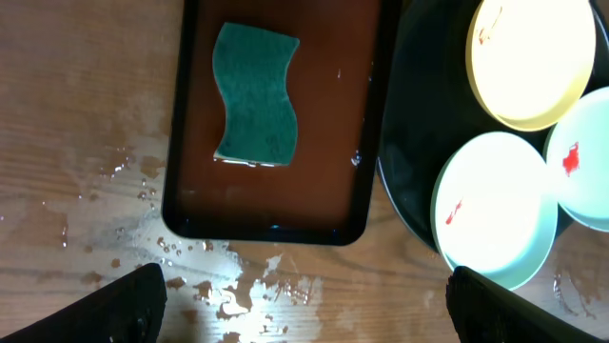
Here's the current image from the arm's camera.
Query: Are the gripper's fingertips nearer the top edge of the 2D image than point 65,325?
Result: yes
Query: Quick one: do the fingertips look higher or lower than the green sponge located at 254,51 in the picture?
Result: lower
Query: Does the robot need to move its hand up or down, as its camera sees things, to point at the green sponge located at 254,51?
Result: up
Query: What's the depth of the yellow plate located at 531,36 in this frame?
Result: approx. 37.2 centimeters
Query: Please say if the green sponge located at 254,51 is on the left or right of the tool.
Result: left
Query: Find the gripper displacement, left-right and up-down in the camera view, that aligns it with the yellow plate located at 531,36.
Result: right 27.3 centimeters, up 5.6 centimeters
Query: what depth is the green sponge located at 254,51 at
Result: approx. 27.1 centimeters
